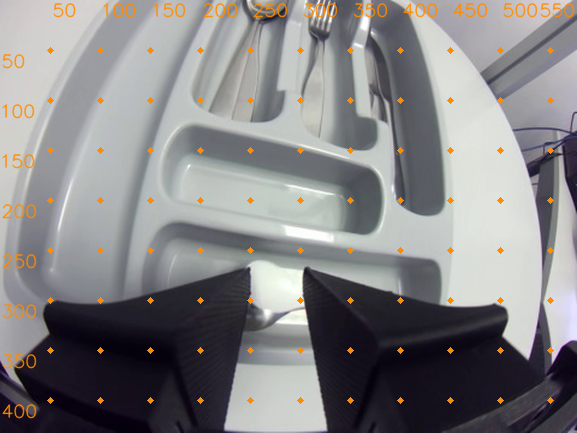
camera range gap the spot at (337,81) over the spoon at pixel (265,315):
7.0 cm.
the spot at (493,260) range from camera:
25.4 cm.
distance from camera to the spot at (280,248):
15.6 cm.
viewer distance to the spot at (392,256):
16.3 cm.
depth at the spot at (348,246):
15.1 cm.
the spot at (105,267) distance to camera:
13.8 cm.
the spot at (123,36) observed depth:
15.4 cm.
